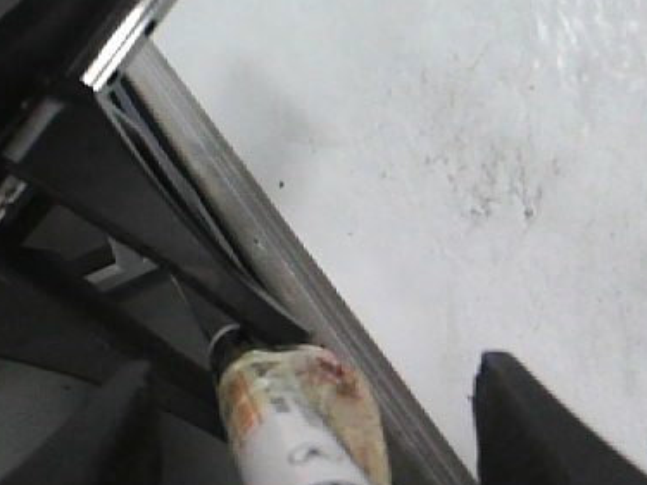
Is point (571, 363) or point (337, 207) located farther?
point (337, 207)

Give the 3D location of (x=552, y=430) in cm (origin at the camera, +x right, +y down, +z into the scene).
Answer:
(2.4, 1.9, 9.0)

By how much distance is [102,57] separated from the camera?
179 mm

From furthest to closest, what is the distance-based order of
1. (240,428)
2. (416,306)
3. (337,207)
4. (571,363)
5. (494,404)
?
(337,207)
(416,306)
(571,363)
(240,428)
(494,404)

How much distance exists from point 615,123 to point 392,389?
97 millimetres

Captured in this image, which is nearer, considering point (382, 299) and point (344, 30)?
point (382, 299)

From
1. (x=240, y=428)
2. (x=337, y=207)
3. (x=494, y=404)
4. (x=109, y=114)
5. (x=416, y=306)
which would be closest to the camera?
(x=494, y=404)

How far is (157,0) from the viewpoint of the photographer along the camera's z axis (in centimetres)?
18.5

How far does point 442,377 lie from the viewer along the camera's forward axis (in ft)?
0.777

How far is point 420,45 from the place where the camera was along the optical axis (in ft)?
0.826

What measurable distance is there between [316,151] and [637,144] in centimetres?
10.9

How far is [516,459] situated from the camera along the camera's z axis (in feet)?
0.302

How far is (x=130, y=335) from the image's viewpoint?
0.186 meters

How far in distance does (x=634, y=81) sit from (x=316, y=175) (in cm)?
10.9

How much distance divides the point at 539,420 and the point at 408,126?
0.169 meters

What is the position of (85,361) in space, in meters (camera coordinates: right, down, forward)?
(-0.050, 0.025, 0.181)

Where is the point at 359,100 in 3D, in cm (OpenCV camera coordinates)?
(1.2, -4.5, 26.7)

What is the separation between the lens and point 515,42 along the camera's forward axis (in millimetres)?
229

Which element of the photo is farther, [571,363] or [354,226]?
[354,226]

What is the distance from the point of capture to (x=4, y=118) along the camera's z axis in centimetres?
17.6

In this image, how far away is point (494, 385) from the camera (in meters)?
0.100

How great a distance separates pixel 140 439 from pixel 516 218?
148 mm

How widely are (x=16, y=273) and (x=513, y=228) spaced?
12.5 centimetres
